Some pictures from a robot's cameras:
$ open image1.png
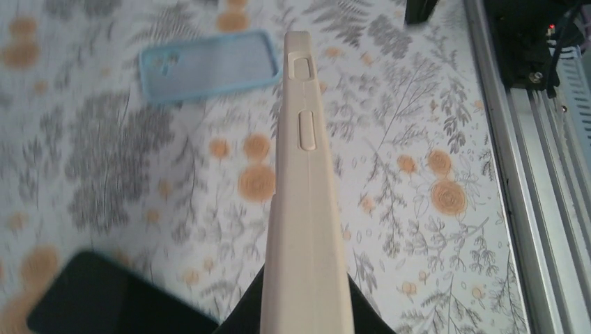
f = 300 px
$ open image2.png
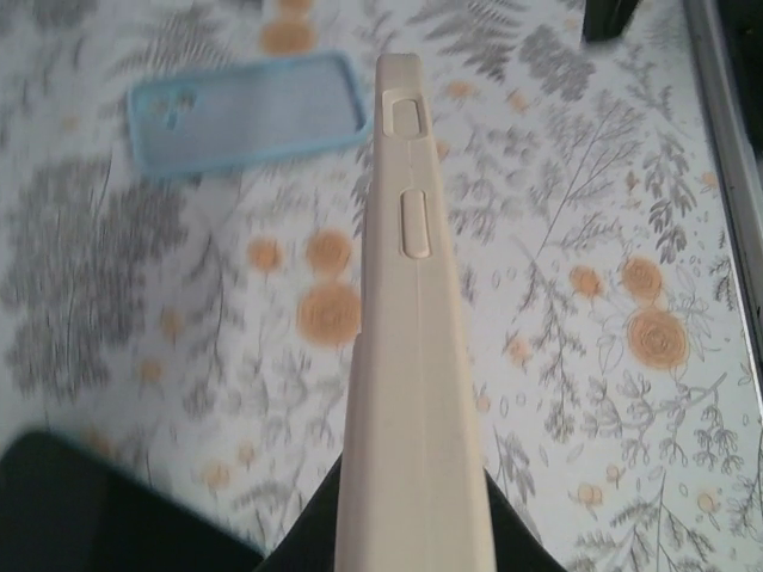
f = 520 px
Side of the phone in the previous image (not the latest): left.
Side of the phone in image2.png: left.
